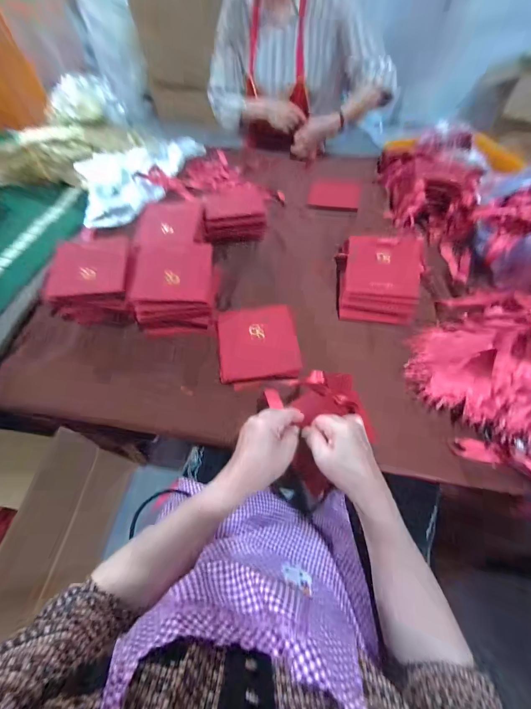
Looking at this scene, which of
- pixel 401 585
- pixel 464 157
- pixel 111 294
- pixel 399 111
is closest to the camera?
pixel 401 585

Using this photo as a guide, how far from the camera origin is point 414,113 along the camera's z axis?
205.8cm

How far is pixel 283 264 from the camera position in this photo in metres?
0.684

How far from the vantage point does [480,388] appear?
463 millimetres

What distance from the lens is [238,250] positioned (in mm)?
679

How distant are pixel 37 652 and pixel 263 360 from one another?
40.4 cm

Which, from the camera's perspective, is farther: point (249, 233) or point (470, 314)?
point (249, 233)

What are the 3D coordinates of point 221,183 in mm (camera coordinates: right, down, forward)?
(-128, -496, 830)

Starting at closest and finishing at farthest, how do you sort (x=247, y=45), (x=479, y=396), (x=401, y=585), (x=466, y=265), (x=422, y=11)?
1. (x=401, y=585)
2. (x=479, y=396)
3. (x=466, y=265)
4. (x=247, y=45)
5. (x=422, y=11)

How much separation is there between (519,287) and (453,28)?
2.230 meters

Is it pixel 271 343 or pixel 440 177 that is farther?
pixel 440 177

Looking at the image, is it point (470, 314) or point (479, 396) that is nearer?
point (479, 396)

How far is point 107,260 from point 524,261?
2.787 ft

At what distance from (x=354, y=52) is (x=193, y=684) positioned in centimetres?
125.1

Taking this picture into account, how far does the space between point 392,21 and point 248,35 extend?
173.6 centimetres

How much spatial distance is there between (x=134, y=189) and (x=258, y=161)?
1.279ft

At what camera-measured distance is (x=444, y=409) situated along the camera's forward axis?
478 millimetres

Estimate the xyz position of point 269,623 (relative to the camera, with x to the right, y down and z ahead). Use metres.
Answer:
(0.004, 0.251, 0.267)

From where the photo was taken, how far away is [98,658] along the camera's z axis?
21.5 cm

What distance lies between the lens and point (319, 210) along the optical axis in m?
0.774

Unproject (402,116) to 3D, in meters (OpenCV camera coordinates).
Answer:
(1.002, -1.737, 2.089)

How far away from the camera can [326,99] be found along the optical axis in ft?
2.885

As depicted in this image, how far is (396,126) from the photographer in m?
2.135
